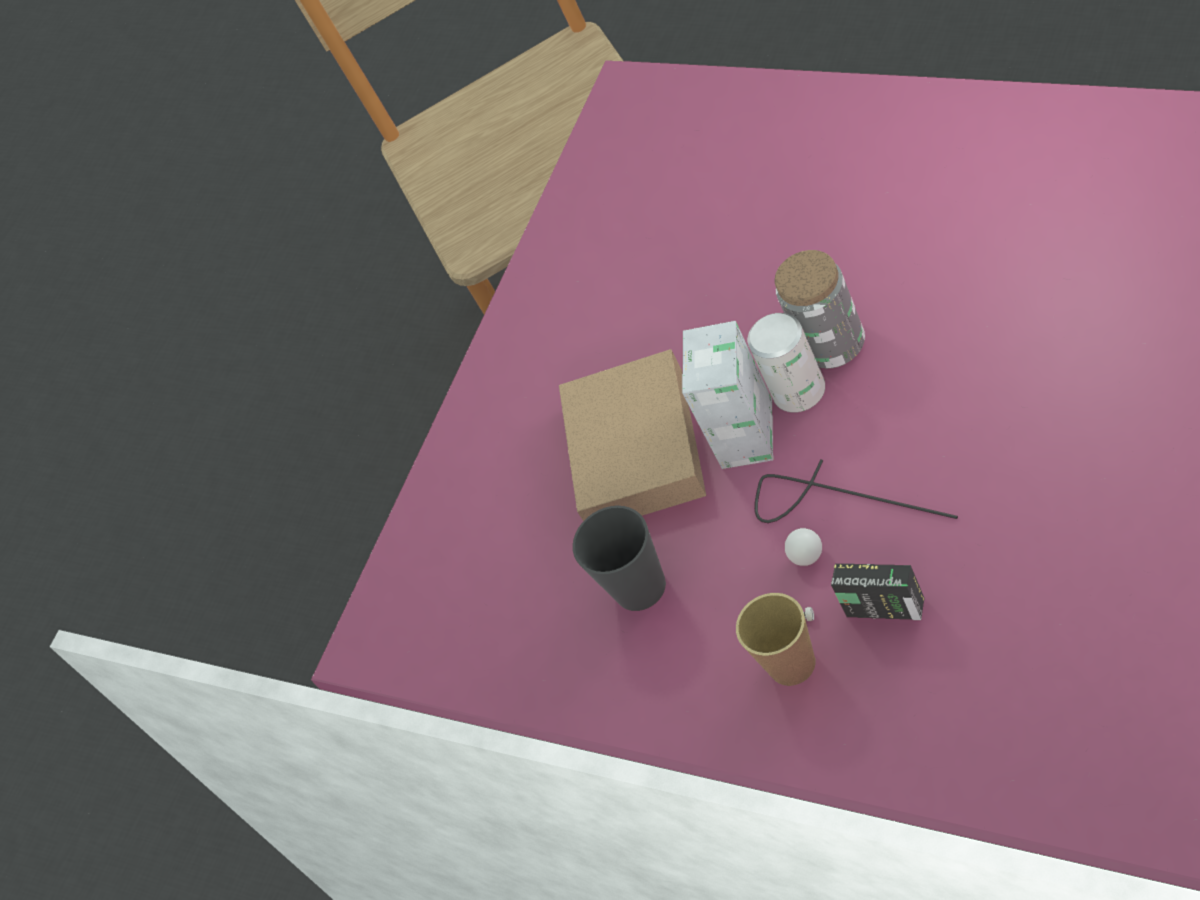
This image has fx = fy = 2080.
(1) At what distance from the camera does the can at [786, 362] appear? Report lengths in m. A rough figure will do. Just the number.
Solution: 2.4
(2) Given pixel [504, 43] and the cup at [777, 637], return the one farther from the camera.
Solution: pixel [504, 43]
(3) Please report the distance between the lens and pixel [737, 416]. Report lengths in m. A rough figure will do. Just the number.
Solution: 2.4
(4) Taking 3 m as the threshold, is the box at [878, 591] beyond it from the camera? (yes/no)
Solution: No
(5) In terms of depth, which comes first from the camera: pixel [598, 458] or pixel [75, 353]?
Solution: pixel [598, 458]
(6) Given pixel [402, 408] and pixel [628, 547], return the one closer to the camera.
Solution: pixel [628, 547]
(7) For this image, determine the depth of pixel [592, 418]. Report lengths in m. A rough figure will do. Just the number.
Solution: 2.6
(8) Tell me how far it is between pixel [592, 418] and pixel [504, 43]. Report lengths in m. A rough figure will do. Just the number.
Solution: 2.0
